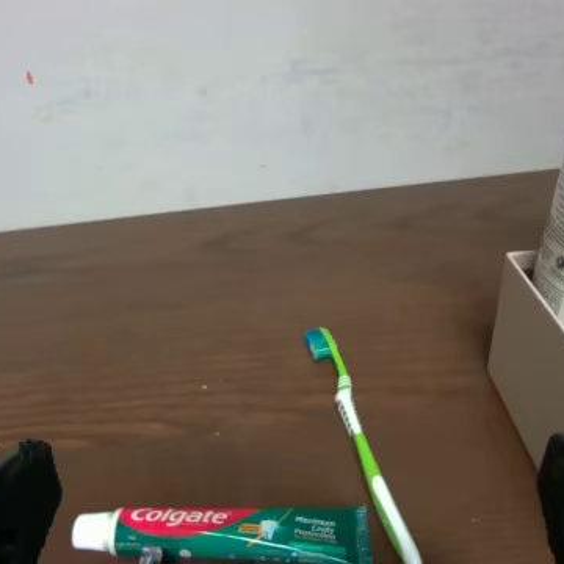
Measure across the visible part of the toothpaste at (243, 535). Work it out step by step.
True size ~ 14.8 cm
Endpoints: (72, 535), (367, 535)
Size in the image = 367 - 72 = 295 px
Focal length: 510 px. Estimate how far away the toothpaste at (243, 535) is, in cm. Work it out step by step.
Depth = focal length * true size / size in the image = 510 * 14.8 / 295 = 25.6 cm
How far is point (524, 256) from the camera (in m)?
0.29
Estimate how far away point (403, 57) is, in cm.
55.0
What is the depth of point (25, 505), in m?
0.09
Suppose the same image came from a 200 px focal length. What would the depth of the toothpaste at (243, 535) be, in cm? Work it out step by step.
Depth = focal length * true size / size in the image = 200 * 14.8 / 295 = 10.0 cm
